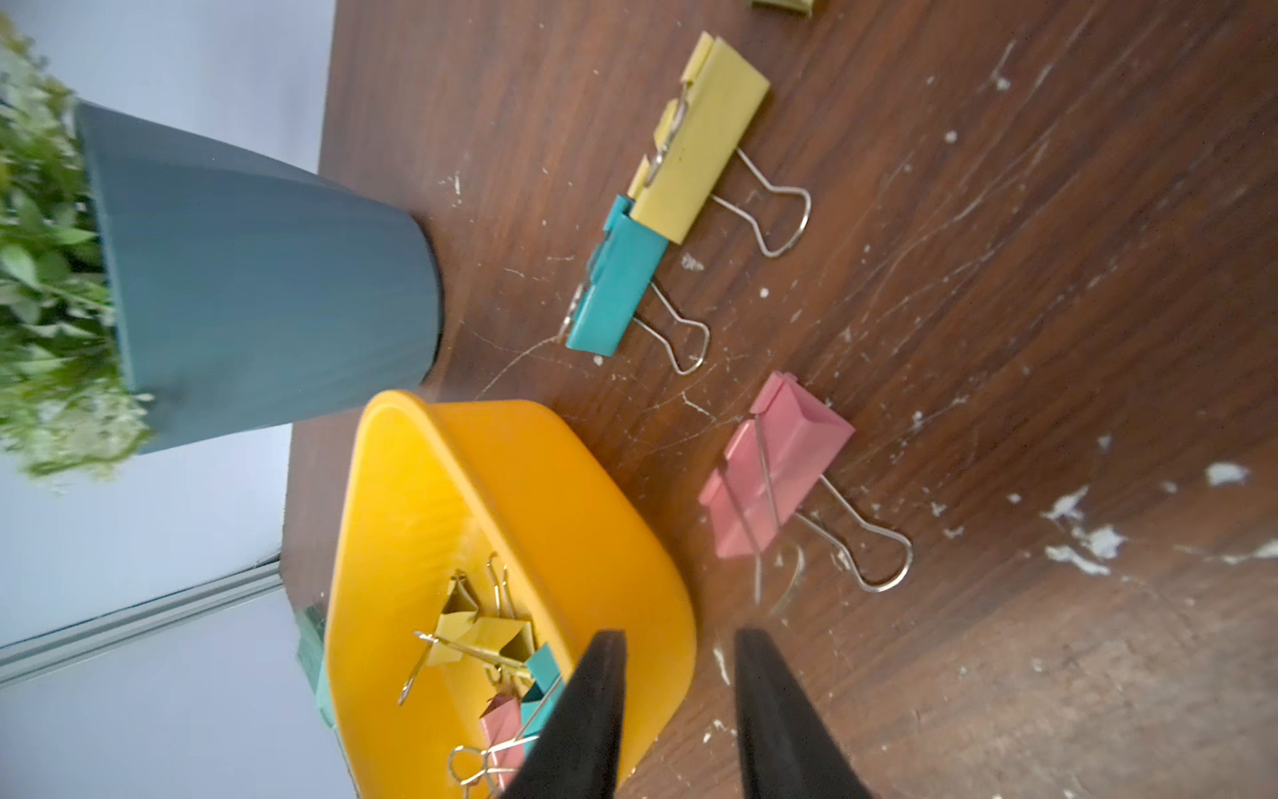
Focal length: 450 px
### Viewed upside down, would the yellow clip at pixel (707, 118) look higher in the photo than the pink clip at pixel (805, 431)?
No

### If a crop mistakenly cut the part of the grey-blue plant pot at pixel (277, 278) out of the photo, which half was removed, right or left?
Left

